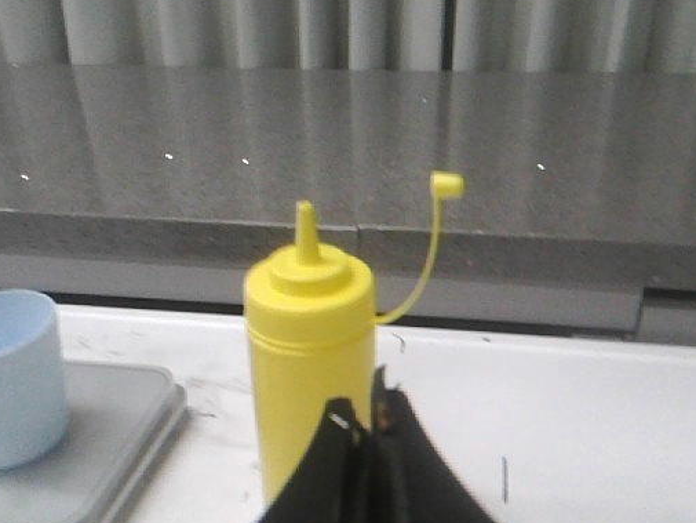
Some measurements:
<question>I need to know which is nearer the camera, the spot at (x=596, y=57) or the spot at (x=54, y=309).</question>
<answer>The spot at (x=54, y=309)</answer>
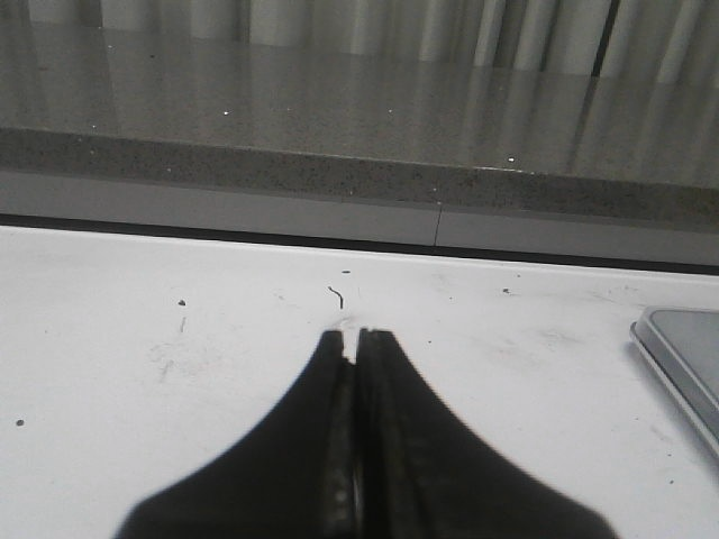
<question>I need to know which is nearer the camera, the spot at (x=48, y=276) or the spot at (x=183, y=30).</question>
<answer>The spot at (x=48, y=276)</answer>
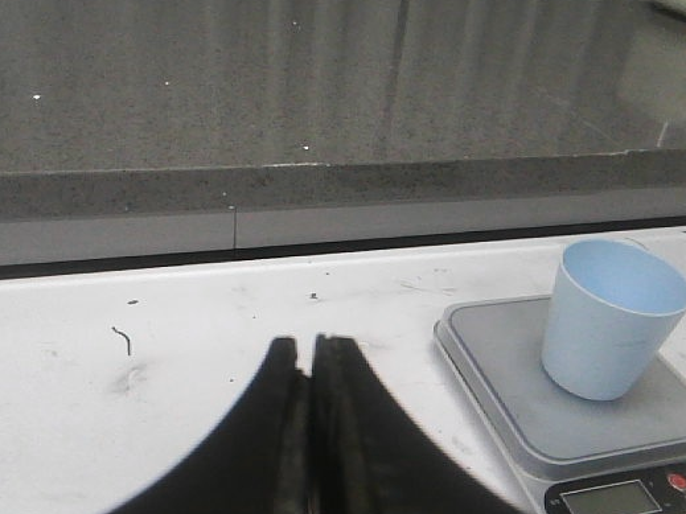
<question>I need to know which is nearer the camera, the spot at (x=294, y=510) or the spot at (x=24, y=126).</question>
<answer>The spot at (x=294, y=510)</answer>
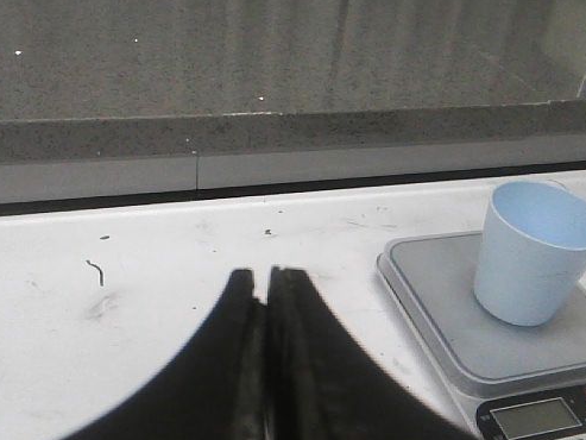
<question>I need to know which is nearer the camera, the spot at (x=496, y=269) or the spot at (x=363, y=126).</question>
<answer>The spot at (x=496, y=269)</answer>
